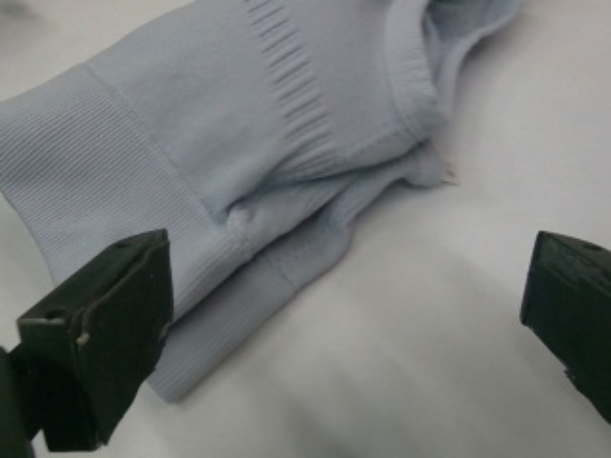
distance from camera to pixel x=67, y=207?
Roughly 0.155 metres.

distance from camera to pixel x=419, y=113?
Roughly 0.148 metres.

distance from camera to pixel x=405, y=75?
Roughly 0.147 metres.

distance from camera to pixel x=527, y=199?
Roughly 0.172 metres.

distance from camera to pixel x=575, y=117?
Roughly 0.201 metres.

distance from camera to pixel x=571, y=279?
Roughly 0.079 metres.

